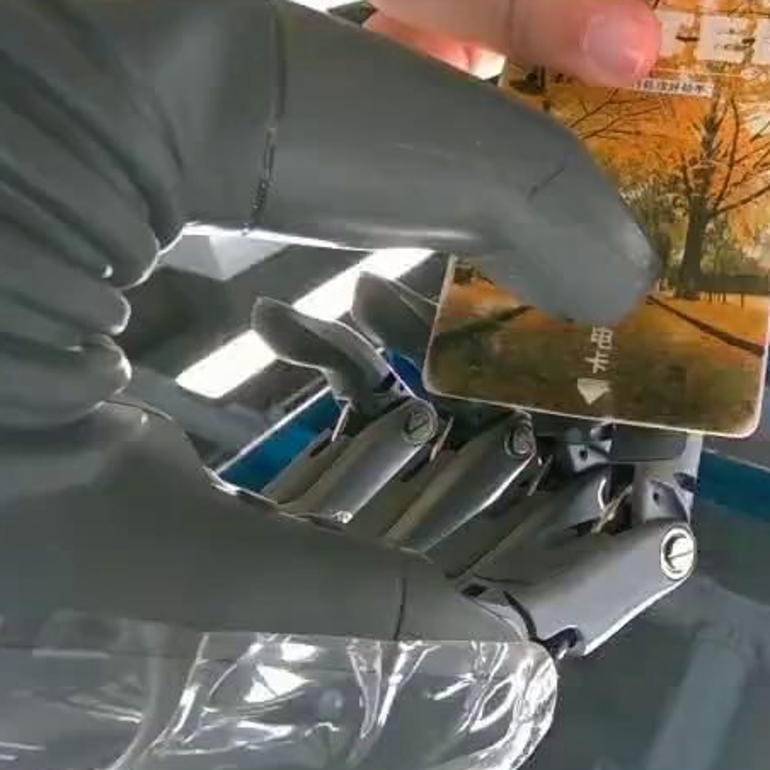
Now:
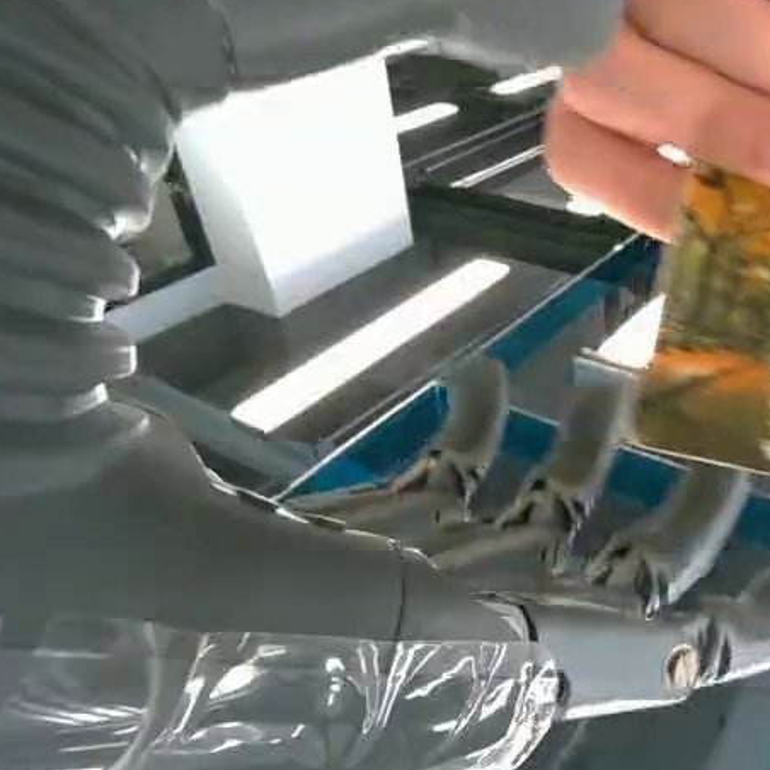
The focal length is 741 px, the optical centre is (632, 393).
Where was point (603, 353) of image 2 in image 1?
hidden
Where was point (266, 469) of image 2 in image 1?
[215, 437]
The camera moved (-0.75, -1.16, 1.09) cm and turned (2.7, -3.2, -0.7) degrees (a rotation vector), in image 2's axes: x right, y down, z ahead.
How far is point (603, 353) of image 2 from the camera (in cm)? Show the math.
In image 1: hidden, so can't triangulate
Depth by eye ~ 305.5 cm
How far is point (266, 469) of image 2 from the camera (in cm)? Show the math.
In image 1: (215, 437)
Lens distortion: small
Corrected for the turn = (215, 437) rotated by (-2.7, 3.2, 0.7) degrees = (266, 466)
Disparity in y = 466 - 469 = -3 px, too small to triangulate
Depth by eye ~ 272.5 cm
